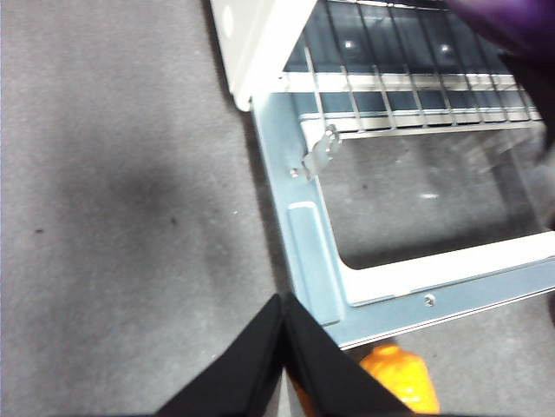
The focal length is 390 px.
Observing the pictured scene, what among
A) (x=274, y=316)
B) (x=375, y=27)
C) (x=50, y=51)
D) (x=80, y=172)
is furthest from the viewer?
(x=375, y=27)

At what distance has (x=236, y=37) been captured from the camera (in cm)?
24.4

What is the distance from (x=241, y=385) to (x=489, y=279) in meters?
0.240

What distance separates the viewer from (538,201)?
1.205ft

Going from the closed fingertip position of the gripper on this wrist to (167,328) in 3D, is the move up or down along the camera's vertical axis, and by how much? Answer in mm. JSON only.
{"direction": "down", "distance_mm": 41}

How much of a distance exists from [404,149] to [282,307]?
10.36 inches

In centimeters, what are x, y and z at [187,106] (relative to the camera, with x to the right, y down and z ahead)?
(-7.0, -7.5, 28.8)

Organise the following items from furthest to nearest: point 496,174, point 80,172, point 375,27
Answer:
point 496,174 > point 375,27 > point 80,172

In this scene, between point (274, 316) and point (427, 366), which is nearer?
point (274, 316)

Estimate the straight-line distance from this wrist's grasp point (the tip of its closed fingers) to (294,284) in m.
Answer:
0.099

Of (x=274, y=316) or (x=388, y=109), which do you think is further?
(x=388, y=109)

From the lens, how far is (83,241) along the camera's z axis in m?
0.235

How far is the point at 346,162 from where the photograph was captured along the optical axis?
0.316m

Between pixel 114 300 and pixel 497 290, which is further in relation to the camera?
pixel 497 290

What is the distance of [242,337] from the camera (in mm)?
94

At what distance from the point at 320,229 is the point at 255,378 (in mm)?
162

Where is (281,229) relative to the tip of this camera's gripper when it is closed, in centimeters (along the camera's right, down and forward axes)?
(-0.3, -1.8, 10.6)

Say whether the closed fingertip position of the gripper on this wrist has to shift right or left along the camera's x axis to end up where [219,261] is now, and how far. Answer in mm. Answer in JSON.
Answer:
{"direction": "left", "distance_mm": 43}

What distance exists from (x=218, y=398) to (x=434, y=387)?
0.250 metres

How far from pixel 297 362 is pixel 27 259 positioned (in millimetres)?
201

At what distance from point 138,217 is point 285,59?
13.3cm

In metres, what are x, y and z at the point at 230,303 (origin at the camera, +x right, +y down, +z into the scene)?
(-0.034, 0.060, 0.249)

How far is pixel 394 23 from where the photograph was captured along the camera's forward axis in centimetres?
34.2

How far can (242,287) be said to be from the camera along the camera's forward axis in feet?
0.836

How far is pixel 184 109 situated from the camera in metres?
0.287

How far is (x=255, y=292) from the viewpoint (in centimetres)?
25.7

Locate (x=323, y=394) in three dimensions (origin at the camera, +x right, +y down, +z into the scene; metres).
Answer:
(0.007, 0.032, 0.069)
